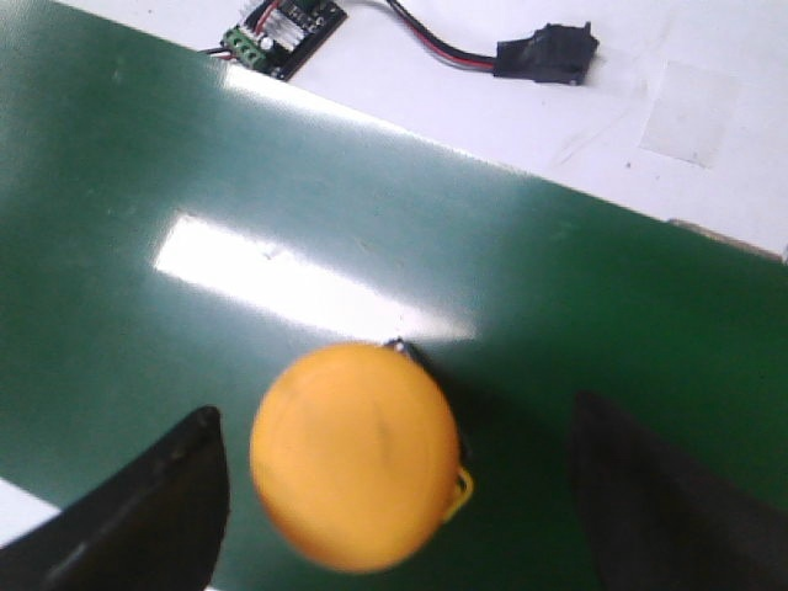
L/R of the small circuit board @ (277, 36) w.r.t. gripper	Left
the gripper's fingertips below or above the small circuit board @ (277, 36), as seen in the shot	Below
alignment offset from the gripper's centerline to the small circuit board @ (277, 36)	5.4 centimeters left / 7.8 centimeters up
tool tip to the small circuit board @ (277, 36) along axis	19.1 centimeters
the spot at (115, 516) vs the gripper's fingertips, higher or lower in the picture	Lower
